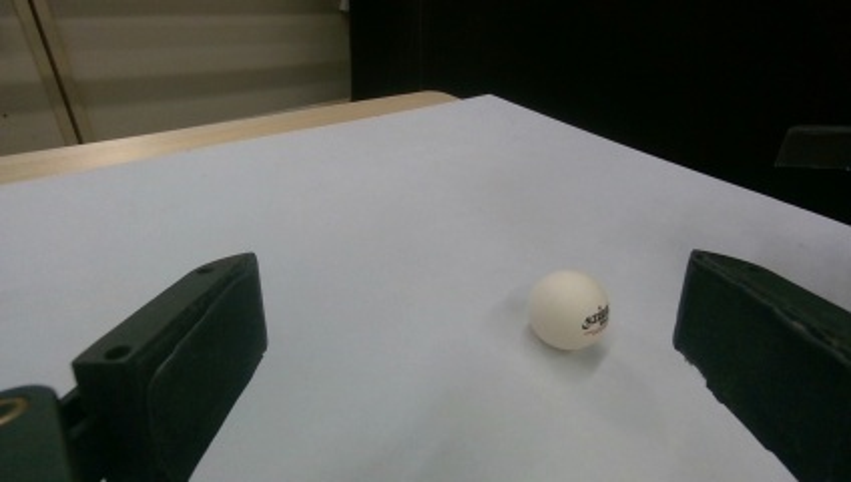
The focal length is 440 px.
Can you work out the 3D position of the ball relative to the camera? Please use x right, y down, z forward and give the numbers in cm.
6.8, 3.1, 20.4
